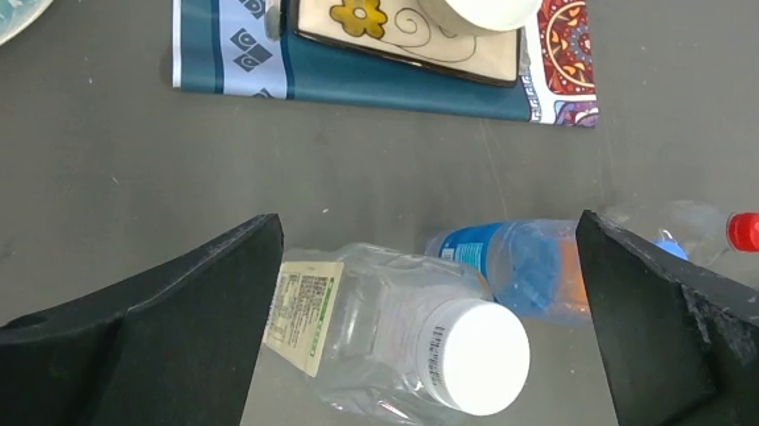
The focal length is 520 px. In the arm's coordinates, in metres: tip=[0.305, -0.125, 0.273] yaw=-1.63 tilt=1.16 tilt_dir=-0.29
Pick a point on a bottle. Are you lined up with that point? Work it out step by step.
Bottle: pixel (400, 338)
Where the gripper would land if it went straight down: (265, 258)
Offset right in the image ≈ 0.017 m
Offset up in the image ≈ -0.037 m
Image right, in the arm's axes = (cos(yaw), sin(yaw)) = (cos(-1.63), sin(-1.63)) = (-0.059, -0.998)
Image up, in the arm's axes = (-sin(yaw), cos(yaw)) = (0.998, -0.059)
Move = offset right × image right + offset up × image up = 0.017 × (-0.059, -0.998) + (-0.037) × (0.998, -0.059) = (-0.038, -0.015) m
Goal = tip + move = (0.305, -0.125) + (-0.038, -0.015) = (0.267, -0.140) m
Length of the move = √((-0.038)² + (-0.015)²) = 0.041 m
Lined up (within 0.02 m)? 0.041 ≥ 0.02, so no
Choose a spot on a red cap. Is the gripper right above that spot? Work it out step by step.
Red cap: pixel (750, 228)
Where the gripper would land if it went straight down: (265, 258)
Offset right in the image ≈ 0.324 m
Offset up in the image ≈ 0.022 m
Image right, in the arm's axes = (cos(yaw), sin(yaw)) = (cos(-1.63), sin(-1.63)) = (-0.059, -0.998)
Image up, in the arm's axes = (-sin(yaw), cos(yaw)) = (0.998, -0.059)
Move = offset right × image right + offset up × image up = 0.324 × (-0.059, -0.998) + 0.022 × (0.998, -0.059) = (0.003, -0.325) m
Goal = tip + move = (0.305, -0.125) + (0.003, -0.325) = (0.308, -0.450) m
Length of the move = √(0.003² + (-0.325)²) = 0.325 m
Lined up (within 0.02 m)? 0.325 ≥ 0.02, so no
